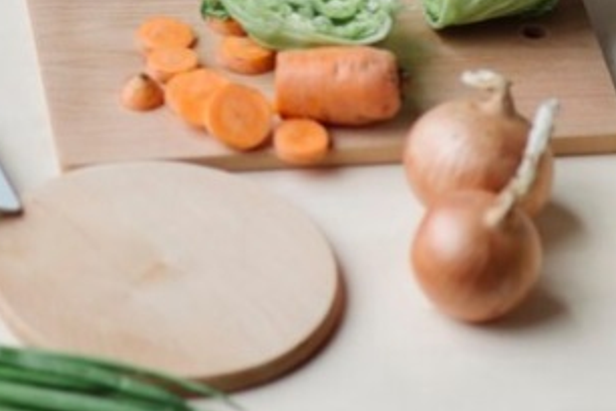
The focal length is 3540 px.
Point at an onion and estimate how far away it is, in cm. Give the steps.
Position in the image: (484, 242)
Endpoints: (445, 313), (556, 101)
Span in the image = sqrt((556 - 445)**2 + (313 - 101)**2) = 239 px
Physical span ~ 13.6 cm
Depth = focal length * physical span / span in the image = 3540 * 13.6 / 239 = 201.4 cm
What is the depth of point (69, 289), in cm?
203.1
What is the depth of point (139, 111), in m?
2.192
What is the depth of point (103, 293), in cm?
202.8
